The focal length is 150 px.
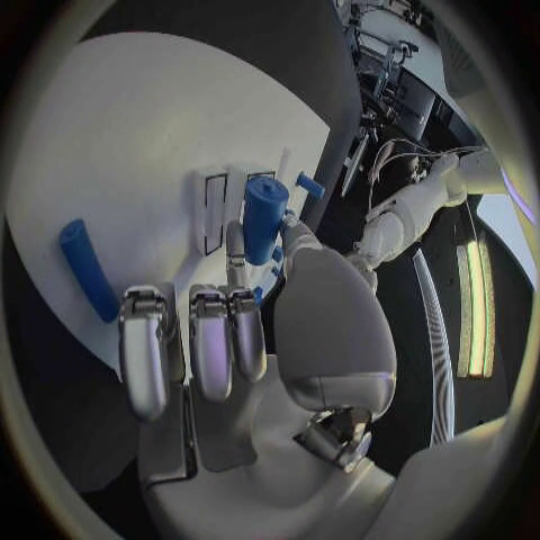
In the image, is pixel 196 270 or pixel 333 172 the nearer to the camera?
pixel 196 270

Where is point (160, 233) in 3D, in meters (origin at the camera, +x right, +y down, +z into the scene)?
(-0.073, -0.020, 0.089)

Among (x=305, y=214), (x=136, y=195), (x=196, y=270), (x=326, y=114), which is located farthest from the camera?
(x=305, y=214)

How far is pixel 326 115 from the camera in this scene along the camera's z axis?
0.203 m

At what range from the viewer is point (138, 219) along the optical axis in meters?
0.071

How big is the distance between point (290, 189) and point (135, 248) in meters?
0.212

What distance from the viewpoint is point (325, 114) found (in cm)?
19.5

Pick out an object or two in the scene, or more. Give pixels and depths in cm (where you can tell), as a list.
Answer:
- white slotted fixture [214, 201]: 10.4 cm
- blue cylinder [266, 221]

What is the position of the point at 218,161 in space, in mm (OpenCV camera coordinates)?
(-36, -65, 101)

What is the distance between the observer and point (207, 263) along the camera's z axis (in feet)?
0.496

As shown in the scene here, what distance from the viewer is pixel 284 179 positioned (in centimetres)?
19.2

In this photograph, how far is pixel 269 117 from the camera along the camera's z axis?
0.374 feet

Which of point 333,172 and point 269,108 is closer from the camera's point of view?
point 269,108

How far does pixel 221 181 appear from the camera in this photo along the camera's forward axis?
9.8 cm

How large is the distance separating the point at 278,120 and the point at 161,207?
0.417ft

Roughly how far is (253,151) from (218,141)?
4.2 centimetres

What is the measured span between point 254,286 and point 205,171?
0.252m

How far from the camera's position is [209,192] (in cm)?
9.6
